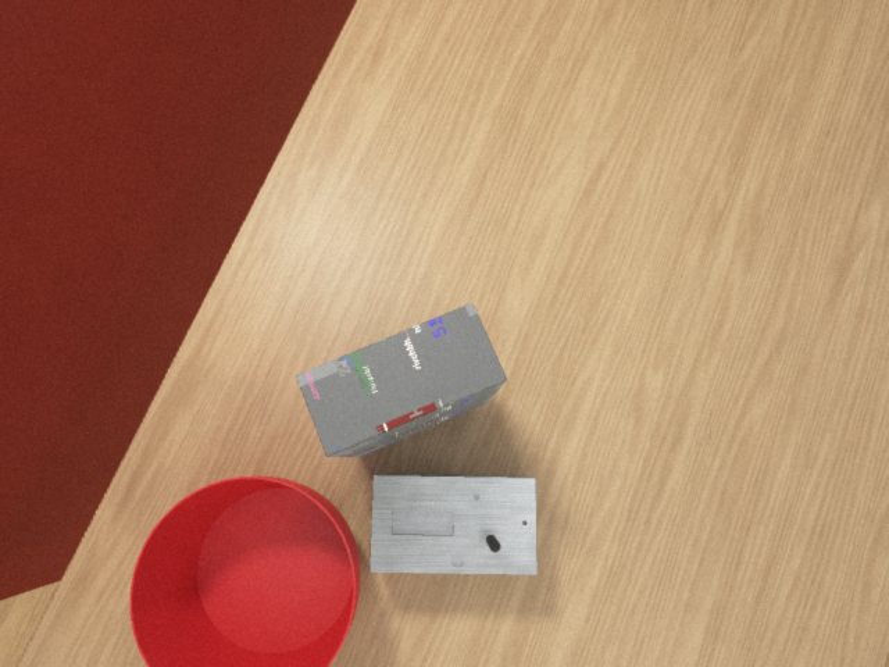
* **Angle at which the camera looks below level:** 79 degrees
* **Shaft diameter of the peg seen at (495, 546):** 0.009 m
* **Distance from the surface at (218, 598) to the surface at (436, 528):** 0.234 m
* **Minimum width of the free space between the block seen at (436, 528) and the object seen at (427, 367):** 0.022 m
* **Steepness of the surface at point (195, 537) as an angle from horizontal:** 77 degrees
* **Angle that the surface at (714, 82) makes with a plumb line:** 90 degrees
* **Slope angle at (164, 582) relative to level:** 84 degrees
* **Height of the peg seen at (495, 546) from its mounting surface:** 0.040 m
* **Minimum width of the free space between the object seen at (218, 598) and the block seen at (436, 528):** 0.008 m
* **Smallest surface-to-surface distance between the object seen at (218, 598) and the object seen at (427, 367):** 0.043 m
